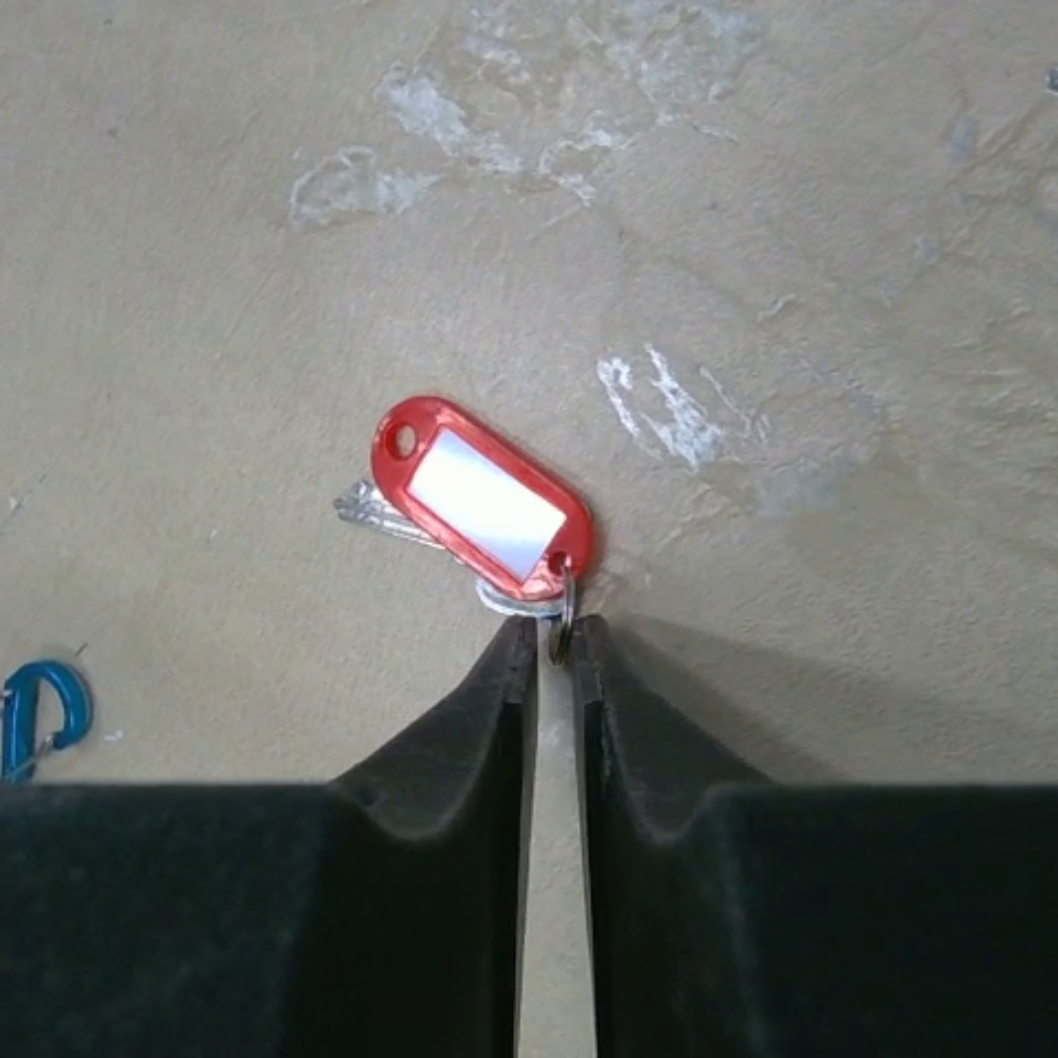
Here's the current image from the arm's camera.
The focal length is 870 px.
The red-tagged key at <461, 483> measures 2 centimetres across.
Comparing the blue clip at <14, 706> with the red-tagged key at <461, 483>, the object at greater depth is the blue clip.
